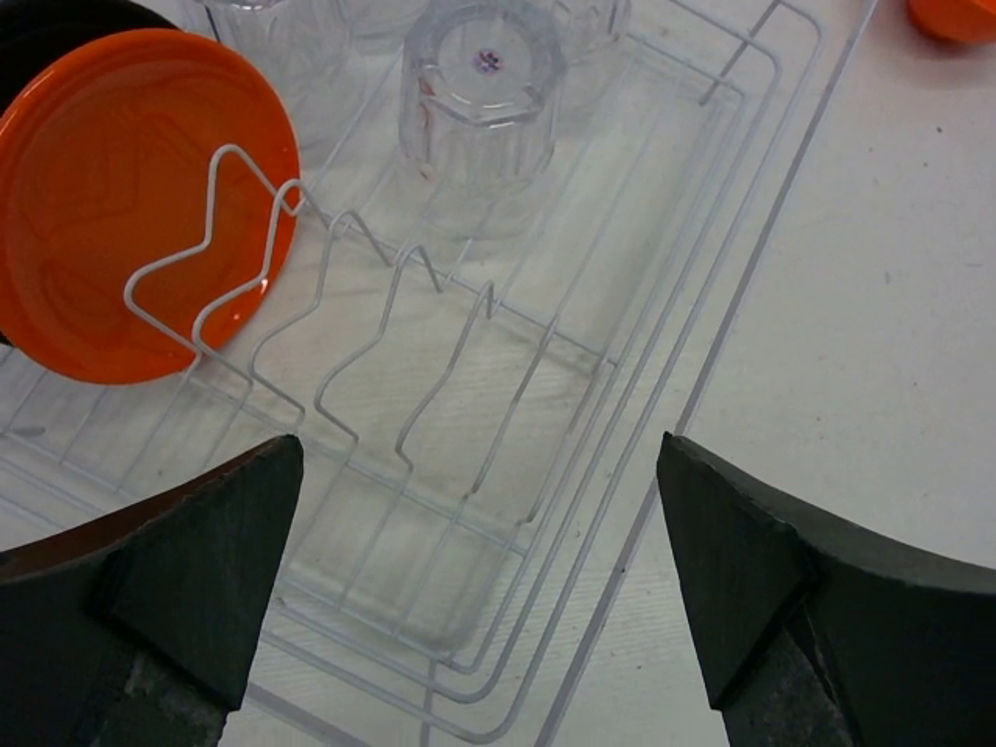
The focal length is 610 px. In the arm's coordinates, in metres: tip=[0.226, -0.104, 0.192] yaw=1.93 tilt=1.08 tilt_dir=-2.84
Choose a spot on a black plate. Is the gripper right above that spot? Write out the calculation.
Black plate: at (63, 24)
Spot straight below the gripper: (452, 501)
Error right in the image ≈ -0.147 m
Error up in the image ≈ 0.163 m
Image right, in the arm's axes = (cos(yaw), sin(yaw)) = (cos(1.93), sin(1.93)) = (-0.352, 0.936)
Image up, in the arm's axes = (-sin(yaw), cos(yaw)) = (-0.936, -0.352)
Move = error right * image right + error up * image up = -0.147 * (-0.352, 0.936) + 0.163 * (-0.936, -0.352) = (-0.101, -0.195) m
New position = tip + move = (0.226, -0.104) + (-0.101, -0.195) = (0.125, -0.299) m
Distance to move = sqrt((-0.101)^2 + (-0.195)^2) = 0.220 m
Lined up (within 0.02 m)? 0.220 >= 0.02, so no
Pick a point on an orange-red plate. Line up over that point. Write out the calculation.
Orange-red plate: at (123, 217)
Spot straight below the gripper: (452, 501)
Error right in the image ≈ -0.141 m
Error up in the image ≈ 0.112 m
Image right, in the arm's axes = (cos(yaw), sin(yaw)) = (cos(1.93), sin(1.93)) = (-0.352, 0.936)
Image up, in the arm's axes = (-sin(yaw), cos(yaw)) = (-0.936, -0.352)
Move = error right * image right + error up * image up = -0.141 * (-0.352, 0.936) + 0.112 * (-0.936, -0.352) = (-0.055, -0.171) m
New position = tip + move = (0.226, -0.104) + (-0.055, -0.171) = (0.171, -0.275) m
Distance to move = sqrt((-0.055)^2 + (-0.171)^2) = 0.180 m
Lined up already (within 0.02 m)? 0.180 >= 0.02, so no
